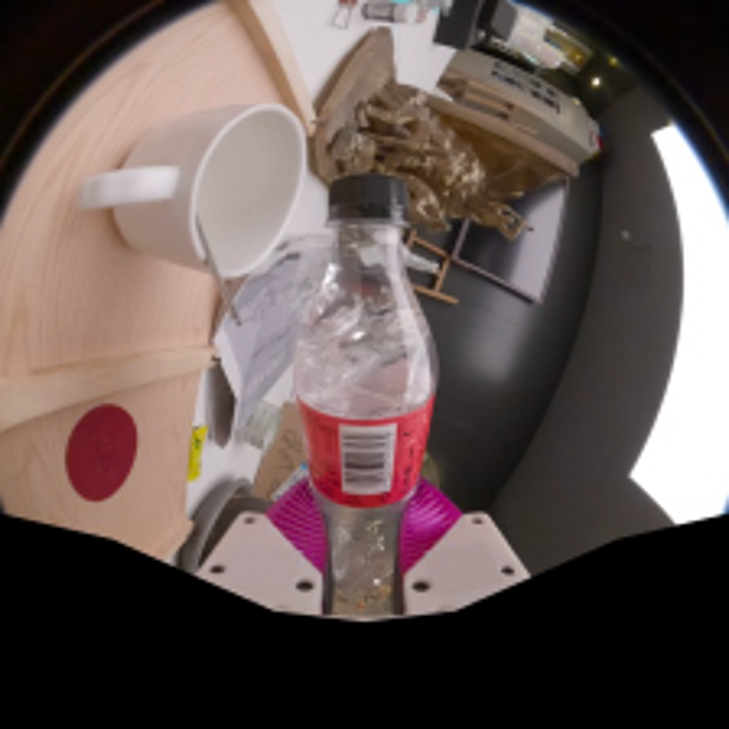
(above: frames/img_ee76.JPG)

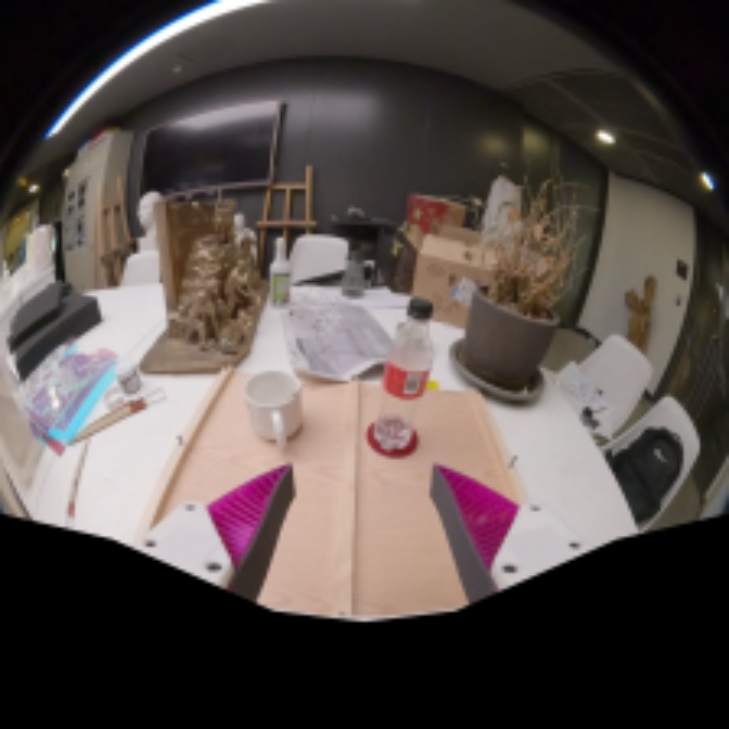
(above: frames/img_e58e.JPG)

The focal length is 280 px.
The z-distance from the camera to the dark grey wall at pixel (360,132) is 1.8 meters.
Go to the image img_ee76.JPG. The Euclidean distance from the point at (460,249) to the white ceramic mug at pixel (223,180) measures 2.2 meters.
